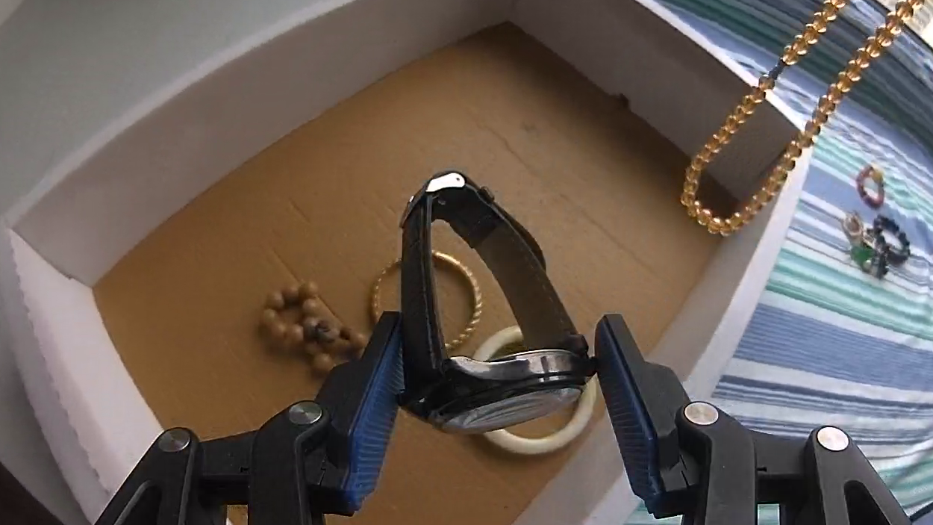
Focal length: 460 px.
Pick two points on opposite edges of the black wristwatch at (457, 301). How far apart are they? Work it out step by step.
True size ≈ 3.8 cm
Opposite edges: (401, 301), (560, 302)
Apparent size = √((560 − 401)² + (302 − 301)²) = 159 px
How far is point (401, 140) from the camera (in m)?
0.34
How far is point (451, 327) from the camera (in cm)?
26.9
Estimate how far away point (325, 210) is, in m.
0.29
